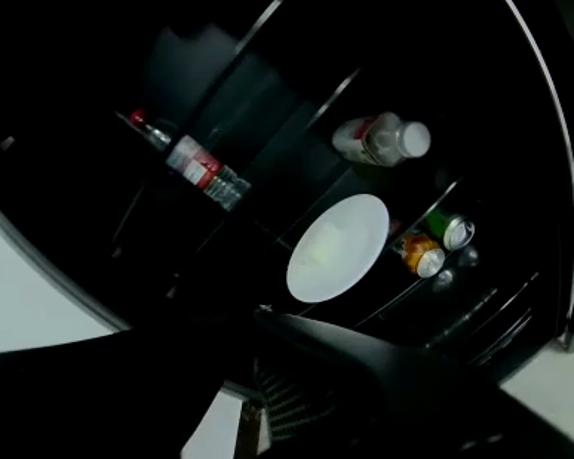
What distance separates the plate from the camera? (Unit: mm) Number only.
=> 275
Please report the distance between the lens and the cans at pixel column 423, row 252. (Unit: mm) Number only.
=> 352
